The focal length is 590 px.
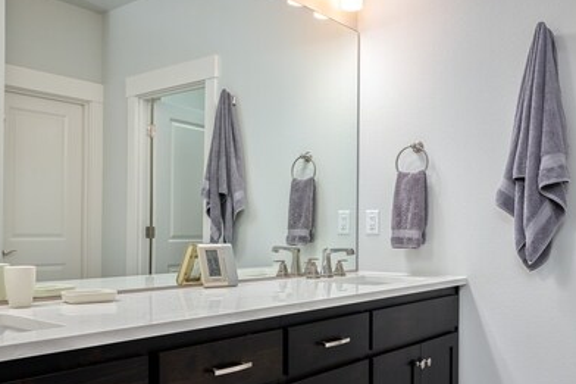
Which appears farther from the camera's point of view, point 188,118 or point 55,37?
point 188,118

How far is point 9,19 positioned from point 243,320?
103cm

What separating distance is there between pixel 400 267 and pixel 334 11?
4.03 feet

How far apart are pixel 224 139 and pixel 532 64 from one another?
1.22m

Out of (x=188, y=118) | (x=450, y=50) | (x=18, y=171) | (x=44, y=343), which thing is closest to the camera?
(x=44, y=343)

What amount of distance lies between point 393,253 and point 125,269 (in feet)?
4.44

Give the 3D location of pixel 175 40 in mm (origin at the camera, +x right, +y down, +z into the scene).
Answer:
(-391, -522, 2088)

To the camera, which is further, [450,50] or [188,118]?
[450,50]

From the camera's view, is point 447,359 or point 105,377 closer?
point 105,377

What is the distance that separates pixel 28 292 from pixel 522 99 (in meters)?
1.91

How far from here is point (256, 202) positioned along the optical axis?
242 centimetres

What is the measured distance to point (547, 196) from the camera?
2.25 m

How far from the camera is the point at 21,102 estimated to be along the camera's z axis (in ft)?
5.35

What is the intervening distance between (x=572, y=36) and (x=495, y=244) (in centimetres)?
85

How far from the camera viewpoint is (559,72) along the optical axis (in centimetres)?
236

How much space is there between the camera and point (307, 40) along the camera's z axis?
8.94ft

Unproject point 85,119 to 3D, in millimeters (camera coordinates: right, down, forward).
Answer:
(-604, -214, 1774)

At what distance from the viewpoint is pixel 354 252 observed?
2.86m

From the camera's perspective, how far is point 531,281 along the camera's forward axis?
7.79ft

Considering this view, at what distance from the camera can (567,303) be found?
229cm

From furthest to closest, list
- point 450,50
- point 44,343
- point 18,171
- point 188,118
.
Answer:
point 450,50
point 188,118
point 18,171
point 44,343

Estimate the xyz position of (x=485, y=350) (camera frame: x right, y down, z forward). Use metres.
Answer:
(0.83, 0.66, 2.48)

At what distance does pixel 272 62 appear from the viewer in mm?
2566
